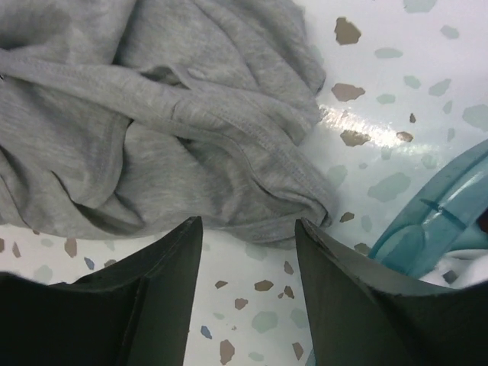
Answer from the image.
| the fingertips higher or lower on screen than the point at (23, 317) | higher |
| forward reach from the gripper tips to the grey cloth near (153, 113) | 0.057 meters |
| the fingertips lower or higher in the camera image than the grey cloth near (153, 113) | lower |
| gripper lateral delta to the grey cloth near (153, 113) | left: 0.053 meters |
